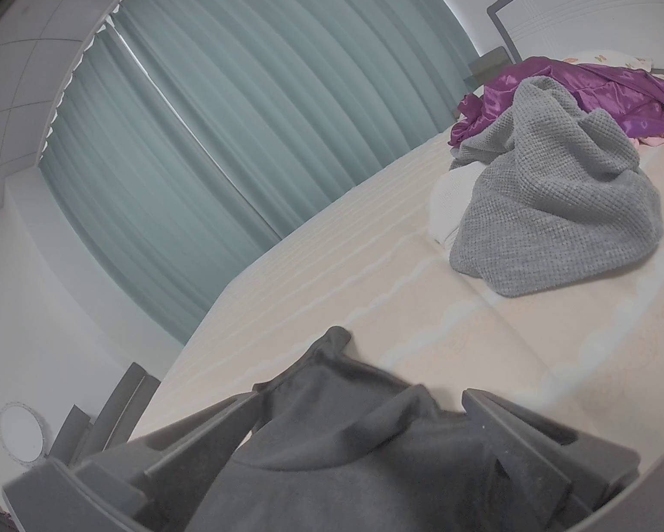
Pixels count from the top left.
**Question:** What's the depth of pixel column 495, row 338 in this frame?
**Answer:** roughly 4.4in

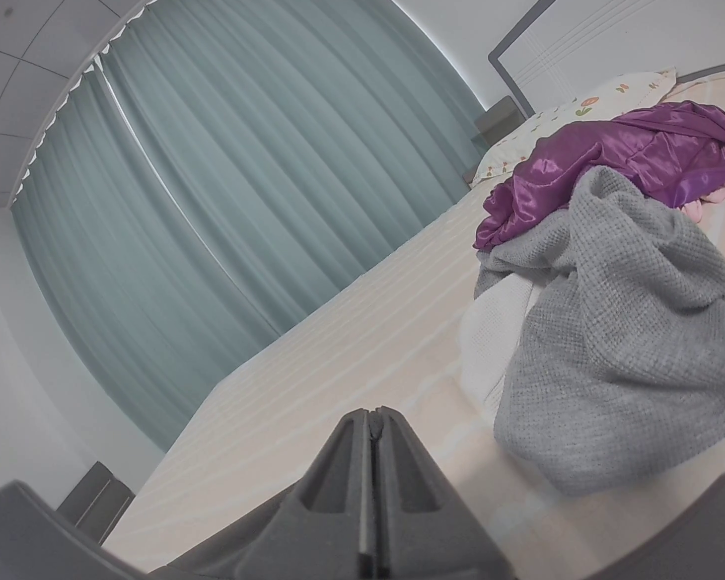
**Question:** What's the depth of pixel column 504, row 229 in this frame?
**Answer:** roughly 9.4in

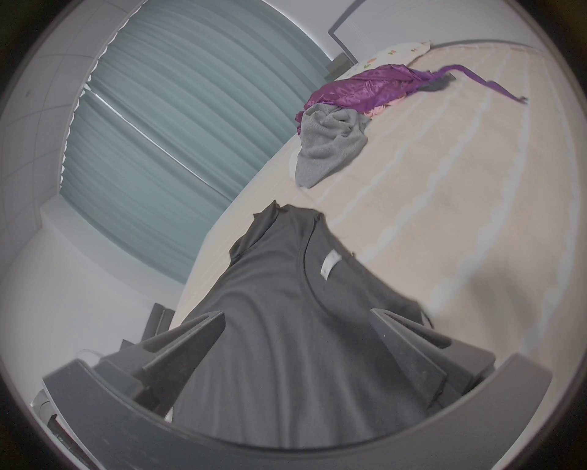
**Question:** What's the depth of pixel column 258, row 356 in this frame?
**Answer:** roughly 6.7in

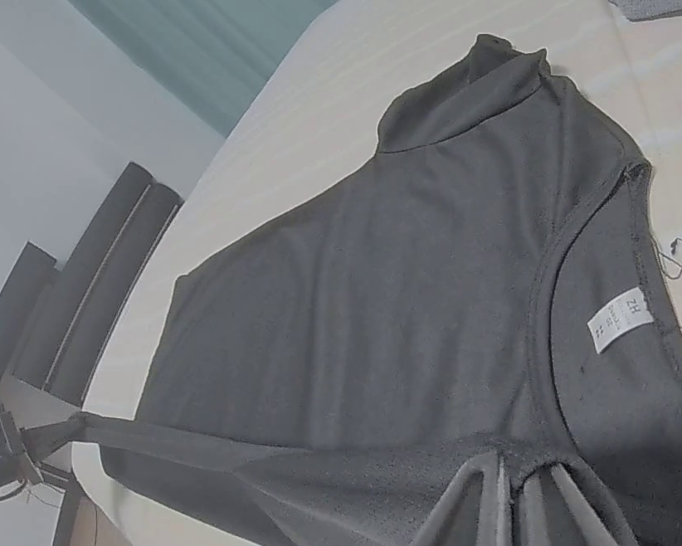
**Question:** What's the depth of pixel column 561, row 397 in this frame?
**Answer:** roughly 6.7in

